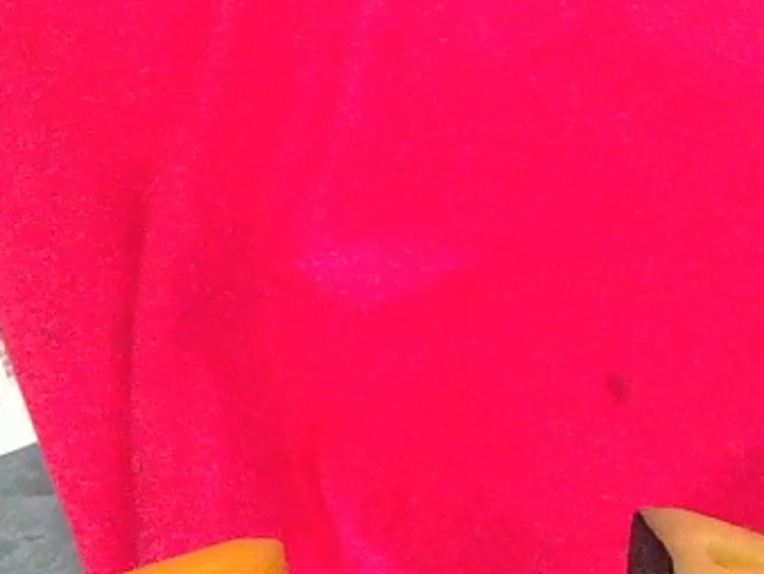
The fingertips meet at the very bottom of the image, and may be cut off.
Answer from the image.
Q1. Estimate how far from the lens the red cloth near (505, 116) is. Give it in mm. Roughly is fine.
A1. 182

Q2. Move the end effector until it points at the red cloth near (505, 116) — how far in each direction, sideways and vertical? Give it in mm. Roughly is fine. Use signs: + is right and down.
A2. 9, -14

